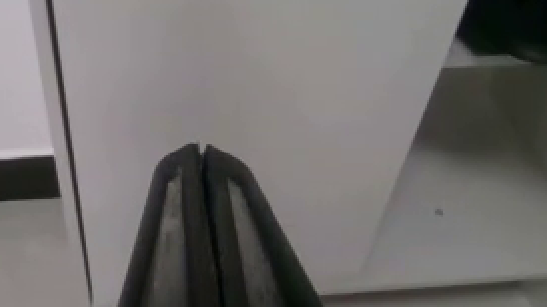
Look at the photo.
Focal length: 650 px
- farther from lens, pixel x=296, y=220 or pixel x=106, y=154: pixel x=296, y=220
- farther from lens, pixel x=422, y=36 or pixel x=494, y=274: pixel x=494, y=274
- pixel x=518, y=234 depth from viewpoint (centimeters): 60
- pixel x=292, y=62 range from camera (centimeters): 36
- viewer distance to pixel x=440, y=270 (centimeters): 57
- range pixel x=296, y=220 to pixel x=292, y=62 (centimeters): 14
